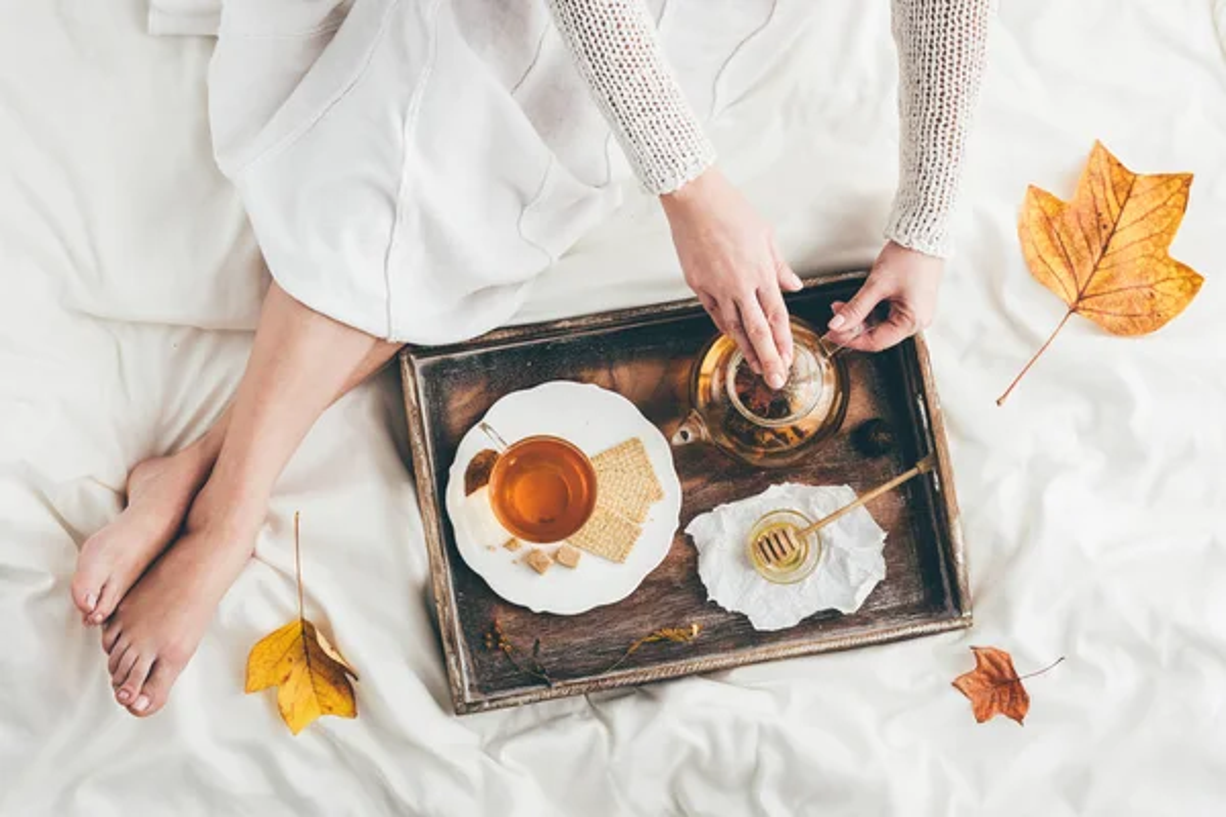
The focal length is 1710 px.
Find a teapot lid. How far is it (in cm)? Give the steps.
Pixel: (773, 399)
Opposite edges: (728, 395), (822, 385)
Span in the image = √((822 − 728)² + (395 − 385)²) = 95 px
Actual span ≈ 6.9 cm
Distance from the camera = focal length × actual span / span in the image = 1710 × 6.9 / 95 = 124.2 cm
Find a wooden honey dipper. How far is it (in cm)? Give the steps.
Pixel: (793, 536)
Opposite edges: (759, 556), (934, 460)
Span in the image = √((934 − 759)² + (556 − 460)²) = 200 px
Actual span ≈ 15.0 cm
Distance from the camera = focal length × actual span / span in the image = 1710 × 15.0 / 200 = 128.2 cm
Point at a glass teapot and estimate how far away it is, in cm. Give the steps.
Pixel: (765, 407)
Opposite edges: (677, 429), (846, 387)
Span in the image = √((846 − 677)² + (429 − 387)²) = 174 px
Actual span ≈ 12.9 cm
Distance from the camera = focal length × actual span / span in the image = 1710 × 12.9 / 174 = 126.8 cm
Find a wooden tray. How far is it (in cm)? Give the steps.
Pixel: (703, 478)
Opposite edges: (421, 507), (957, 503)
Span in the image = √((957 − 421)² + (507 − 503)²) = 536 px
Actual span ≈ 40.7 cm
Distance from the camera = focal length × actual span / span in the image = 1710 × 40.7 / 536 = 129.8 cm
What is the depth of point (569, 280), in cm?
132.3
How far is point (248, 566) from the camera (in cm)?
129.3
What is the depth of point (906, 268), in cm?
122.6
